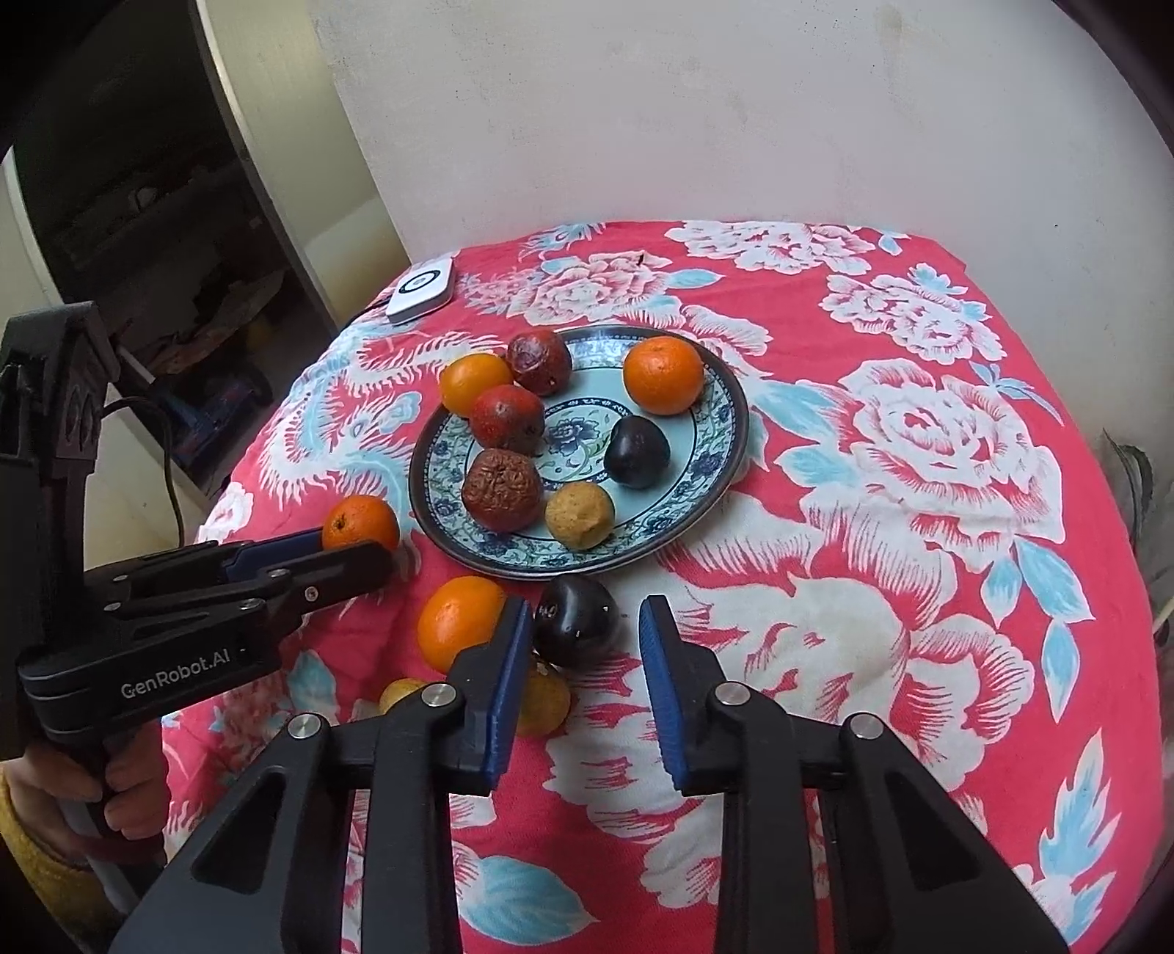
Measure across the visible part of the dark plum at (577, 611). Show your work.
Actual size ≈ 2.8 cm
Edges: (564, 668), (586, 577)
Size in pixels = √((586 - 564)² + (668 - 577)²) = 94 px
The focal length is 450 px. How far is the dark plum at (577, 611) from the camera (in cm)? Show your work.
Distance = focal length · actual size / size in pixels = 450 · 2.8 / 94 = 13.4 cm
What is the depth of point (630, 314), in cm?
26.1
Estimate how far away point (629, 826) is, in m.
0.101
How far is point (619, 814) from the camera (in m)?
0.104
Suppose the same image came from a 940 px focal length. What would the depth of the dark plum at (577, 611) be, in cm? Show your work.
Distance = focal length · actual size / size in pixels = 940 · 2.8 / 94 = 28.0 cm
